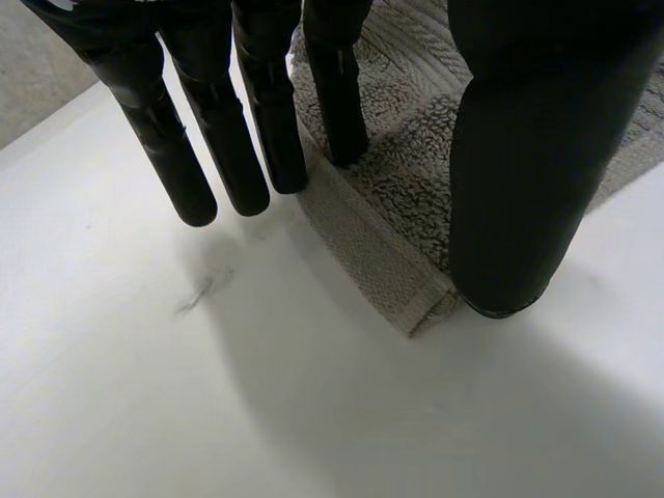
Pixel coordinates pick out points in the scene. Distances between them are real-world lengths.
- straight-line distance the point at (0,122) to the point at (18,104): 3 cm
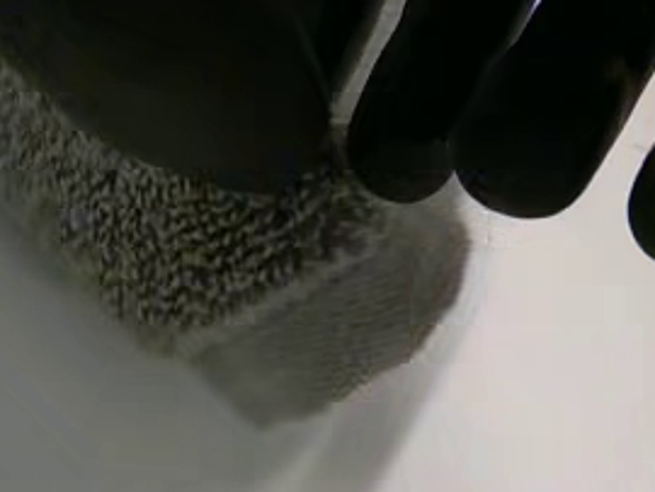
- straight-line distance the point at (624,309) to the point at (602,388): 4 cm
